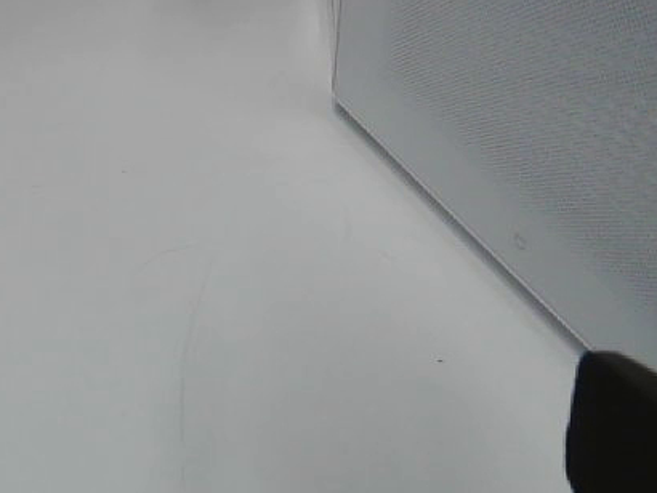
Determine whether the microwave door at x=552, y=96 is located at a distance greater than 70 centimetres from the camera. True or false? false
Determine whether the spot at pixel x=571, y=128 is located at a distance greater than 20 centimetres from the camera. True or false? true
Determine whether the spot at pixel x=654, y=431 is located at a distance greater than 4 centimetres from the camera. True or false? true
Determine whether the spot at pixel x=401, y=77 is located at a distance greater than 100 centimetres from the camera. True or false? false
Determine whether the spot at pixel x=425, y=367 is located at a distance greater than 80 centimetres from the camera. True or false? false
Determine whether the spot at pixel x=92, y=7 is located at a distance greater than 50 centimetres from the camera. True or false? true
